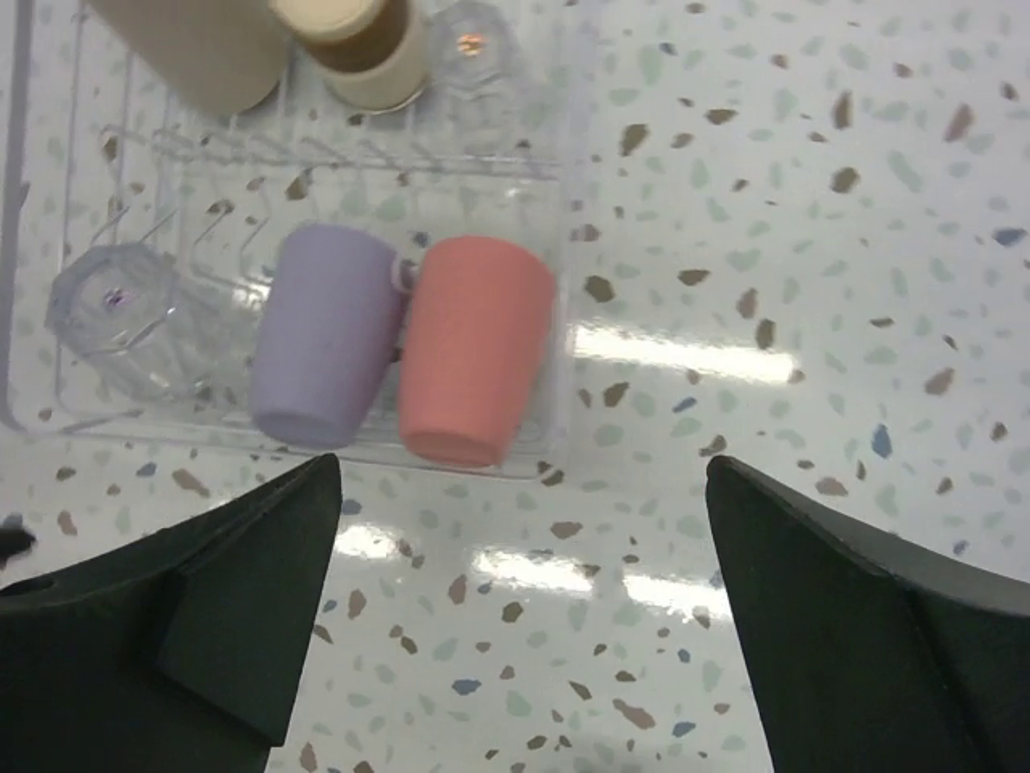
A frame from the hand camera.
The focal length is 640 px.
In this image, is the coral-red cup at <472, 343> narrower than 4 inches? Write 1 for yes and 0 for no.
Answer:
1
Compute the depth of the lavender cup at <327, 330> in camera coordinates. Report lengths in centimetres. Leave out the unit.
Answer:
31.8
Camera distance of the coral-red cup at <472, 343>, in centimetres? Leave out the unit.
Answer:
30.8
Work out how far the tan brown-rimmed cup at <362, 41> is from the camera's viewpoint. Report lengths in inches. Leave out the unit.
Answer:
13.1
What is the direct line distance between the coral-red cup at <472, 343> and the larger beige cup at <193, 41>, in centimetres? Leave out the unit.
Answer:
24.0
